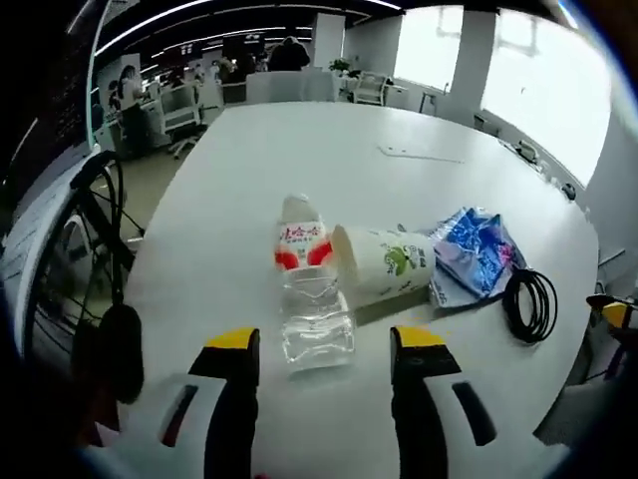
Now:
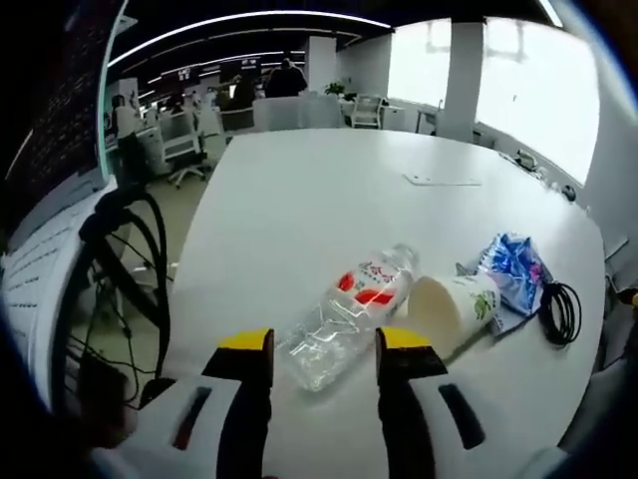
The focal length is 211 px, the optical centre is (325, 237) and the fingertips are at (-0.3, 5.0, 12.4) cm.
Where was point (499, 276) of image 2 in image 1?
[451, 247]
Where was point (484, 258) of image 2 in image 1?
[441, 228]
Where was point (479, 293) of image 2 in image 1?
[397, 246]
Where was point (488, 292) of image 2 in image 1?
[413, 248]
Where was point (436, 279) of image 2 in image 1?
[343, 226]
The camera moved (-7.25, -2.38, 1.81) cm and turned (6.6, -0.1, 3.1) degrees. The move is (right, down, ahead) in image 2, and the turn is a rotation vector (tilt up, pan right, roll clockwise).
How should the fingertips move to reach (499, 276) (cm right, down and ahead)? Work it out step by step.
Same point in image 1: (451, 247)
Lens distortion: too large to triangulate
Depth ≈ 18.3 cm
Right of the camera ≈ 20.7 cm
Down from the camera ≈ 4.6 cm
Offset = (right, down, depth) - fingertips = (20.7, 4.6, 18.3) - (-0.3, 5.0, 12.4) = (21.0, -0.4, 5.9) cm
Between the fingers? no
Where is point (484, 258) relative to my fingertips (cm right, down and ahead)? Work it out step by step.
Same point in image 1: (441, 228)
Lens distortion: too large to triangulate
Depth ≈ 23.0 cm
Right of the camera ≈ 22.1 cm
Down from the camera ≈ 2.9 cm
Offset = (right, down, depth) - fingertips = (22.1, 2.9, 23.0) - (-0.3, 5.0, 12.4) = (22.4, -2.1, 10.6) cm
Between the fingers? no
